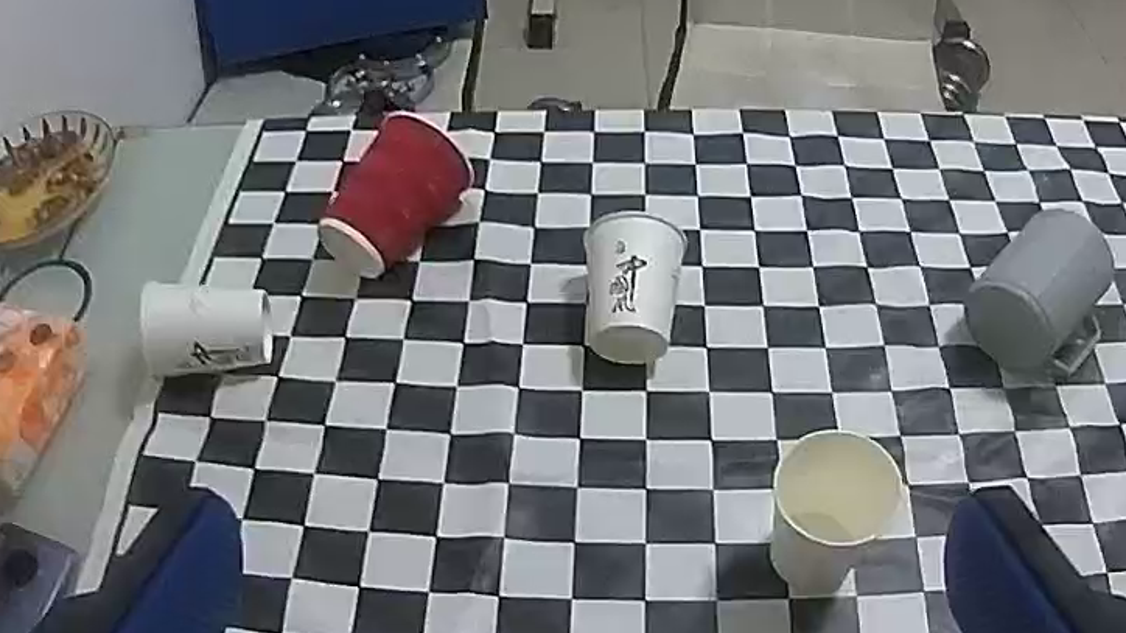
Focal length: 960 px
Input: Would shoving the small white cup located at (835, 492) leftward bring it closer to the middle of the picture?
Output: yes
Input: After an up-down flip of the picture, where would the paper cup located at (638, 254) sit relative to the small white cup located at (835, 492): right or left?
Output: left
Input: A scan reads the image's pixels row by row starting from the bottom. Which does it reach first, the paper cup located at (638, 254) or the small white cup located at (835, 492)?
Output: the small white cup
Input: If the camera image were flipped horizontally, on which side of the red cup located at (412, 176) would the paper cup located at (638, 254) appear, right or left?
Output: left
